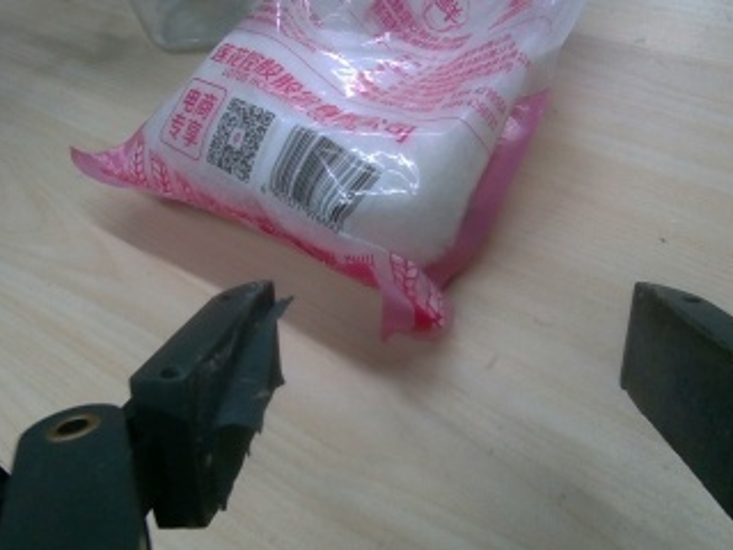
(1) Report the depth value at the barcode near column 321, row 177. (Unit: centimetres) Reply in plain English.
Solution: The barcode near column 321, row 177 has a depth from the camera of 13.4 cm.
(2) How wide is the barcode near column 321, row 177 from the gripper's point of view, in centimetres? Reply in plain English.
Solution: The width of the barcode near column 321, row 177 is 1.9 cm.
